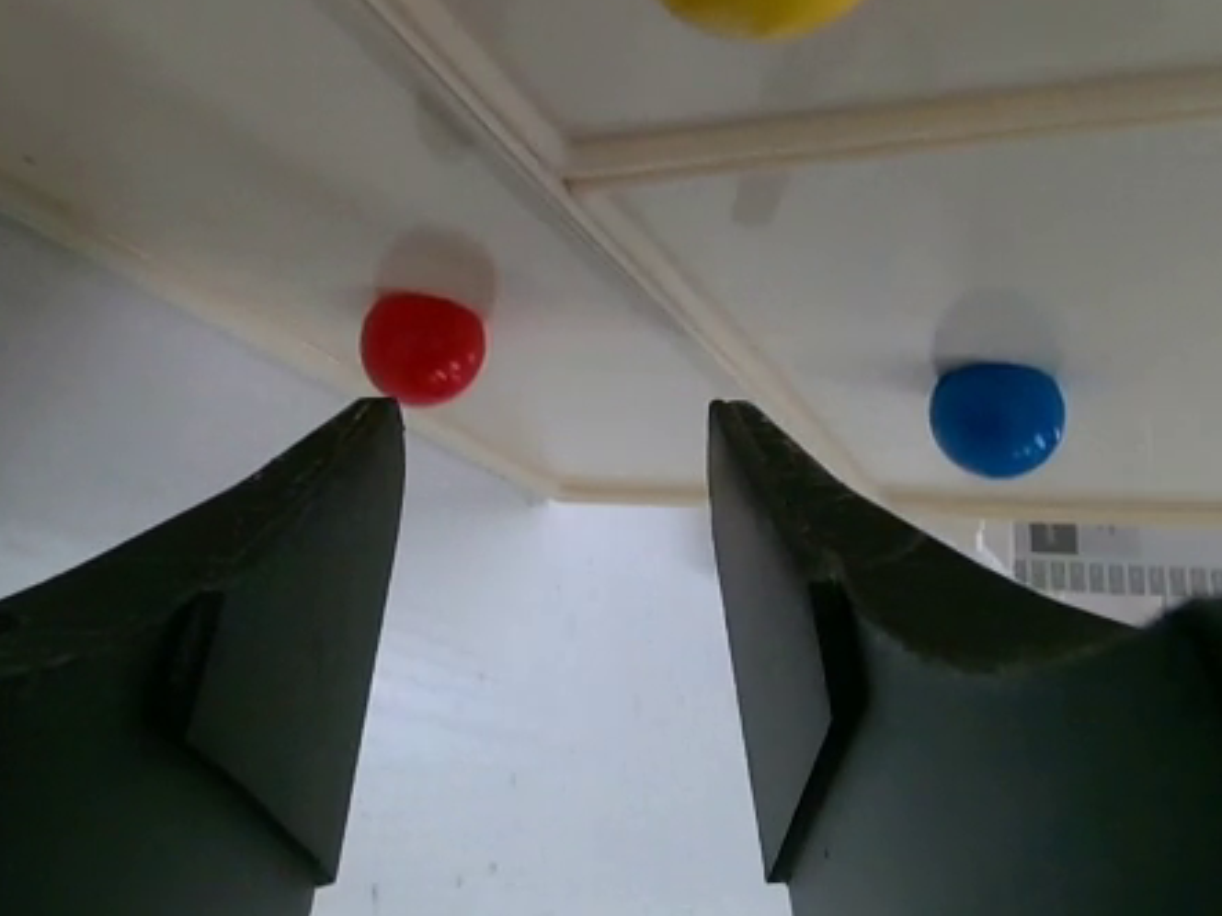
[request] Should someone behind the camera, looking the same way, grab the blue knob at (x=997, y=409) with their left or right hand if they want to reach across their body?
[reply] Left.
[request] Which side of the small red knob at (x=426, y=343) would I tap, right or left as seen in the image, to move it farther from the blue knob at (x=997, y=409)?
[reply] Right.
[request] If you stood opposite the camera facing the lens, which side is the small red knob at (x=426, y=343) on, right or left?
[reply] Right.
